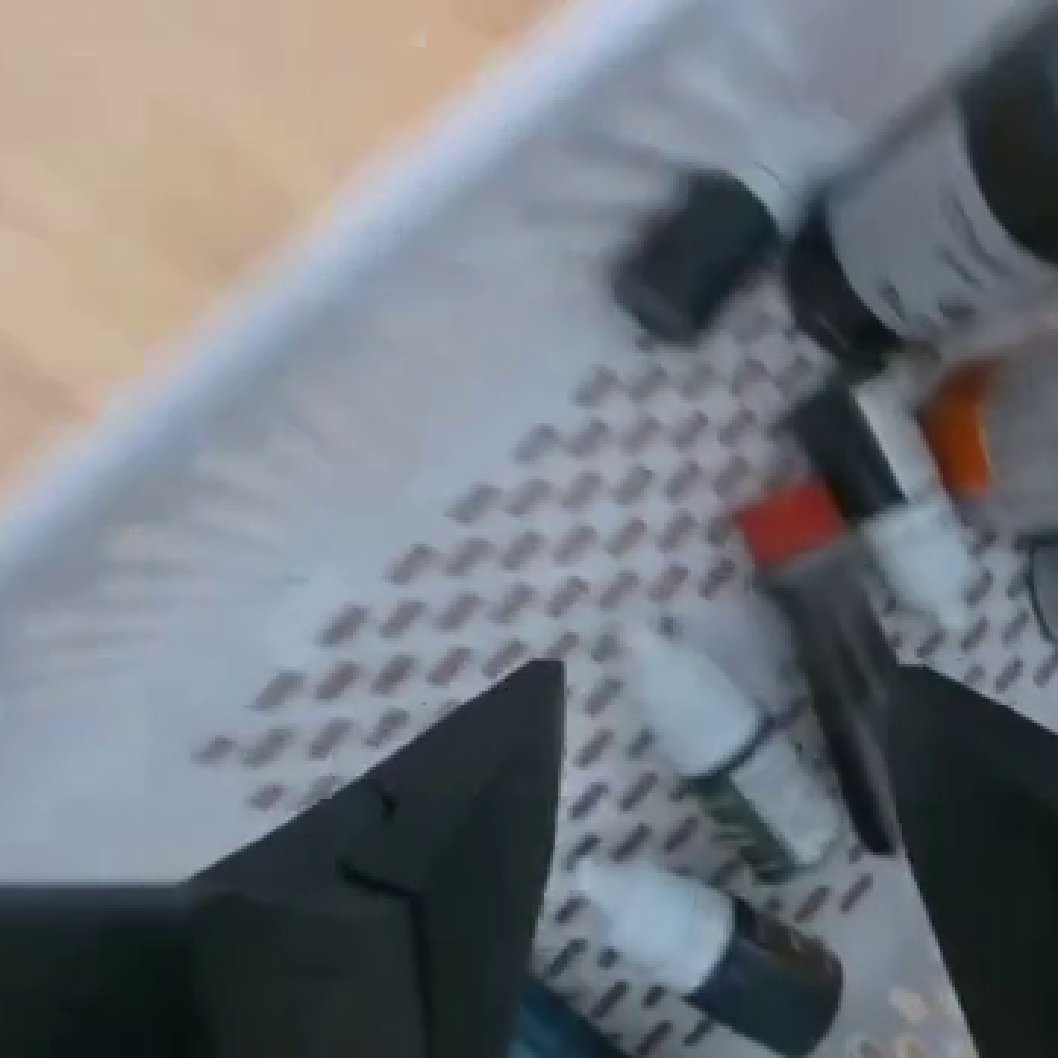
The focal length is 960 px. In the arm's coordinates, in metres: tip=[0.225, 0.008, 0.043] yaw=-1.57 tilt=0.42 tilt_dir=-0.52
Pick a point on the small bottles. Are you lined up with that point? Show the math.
Small bottles: at (721, 771)
Spot straight below the gripper: (641, 641)
Error right in the picture ≈ 0.012 m
Error up in the picture ≈ -0.021 m
Picture right, in the arm's axes = (cos(yaw), sin(yaw)) = (cos(-1.57), sin(-1.57)) = (0.001, -1.000)
Picture up, in the arm's axes = (-sin(yaw), cos(yaw)) = (1.000, 0.001)
Move = error right * picture right + error up * picture up = 0.012 * (0.001, -1.000) + (-0.021) * (1.000, 0.001) = (-0.021, -0.012) m
Goal = tip + move = (0.225, 0.008) + (-0.021, -0.012) = (0.204, -0.004) m
Distance to move = sqrt((-0.021)^2 + (-0.012)^2) = 0.024 m
Lined up (within 0.02 m)? 0.024 >= 0.02, so no
